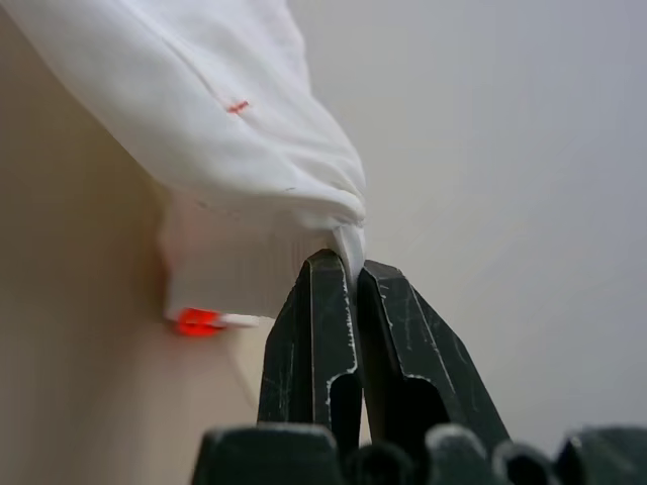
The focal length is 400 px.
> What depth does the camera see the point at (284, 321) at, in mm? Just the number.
69
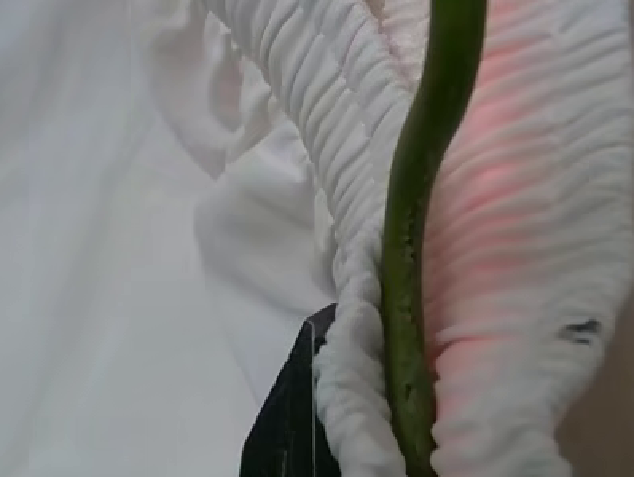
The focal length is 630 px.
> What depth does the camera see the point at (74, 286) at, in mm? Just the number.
192
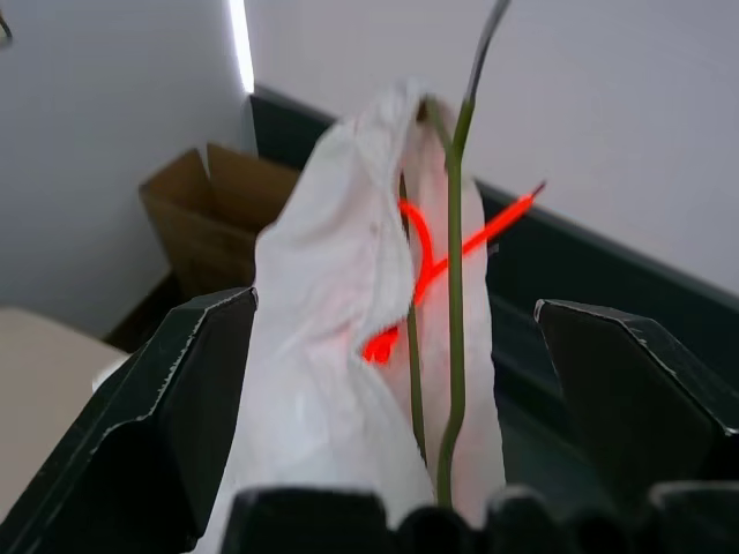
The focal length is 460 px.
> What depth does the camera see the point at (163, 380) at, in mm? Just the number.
62
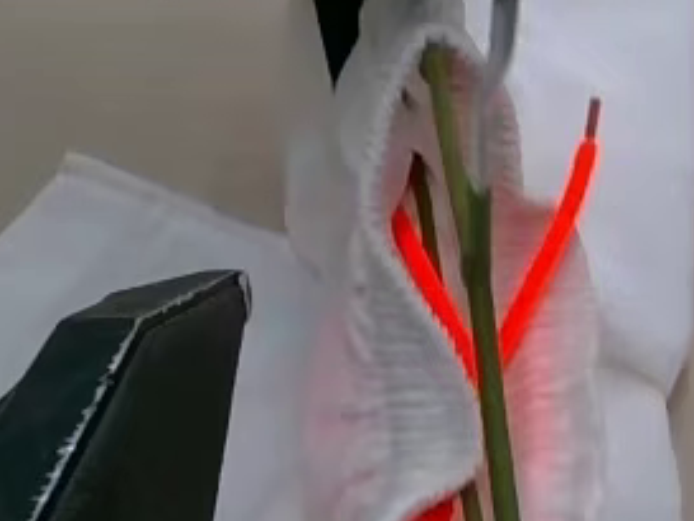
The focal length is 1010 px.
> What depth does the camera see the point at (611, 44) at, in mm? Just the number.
358
